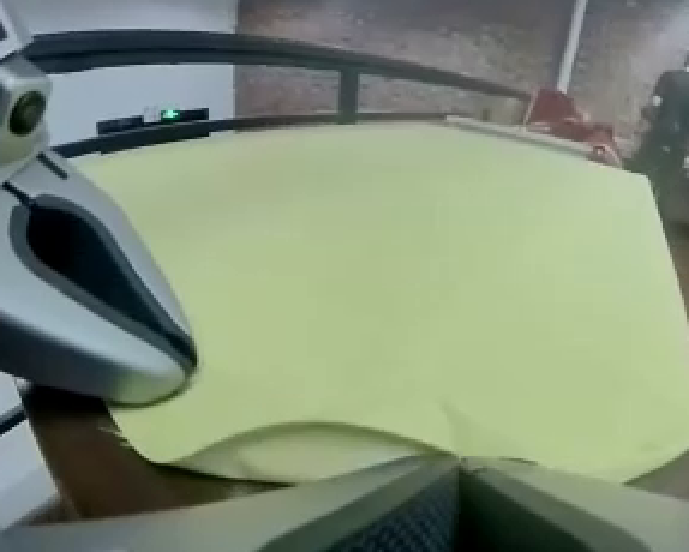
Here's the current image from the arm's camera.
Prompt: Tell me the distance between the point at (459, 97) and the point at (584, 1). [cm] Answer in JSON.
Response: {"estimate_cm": 180.5}

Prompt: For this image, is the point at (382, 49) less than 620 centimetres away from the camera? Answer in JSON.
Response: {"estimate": true}

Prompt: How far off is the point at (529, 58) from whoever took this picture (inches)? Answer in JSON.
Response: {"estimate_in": 129.0}

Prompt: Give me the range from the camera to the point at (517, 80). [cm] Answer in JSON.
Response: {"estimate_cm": 343.9}

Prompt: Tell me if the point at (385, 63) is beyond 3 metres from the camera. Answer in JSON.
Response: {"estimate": false}

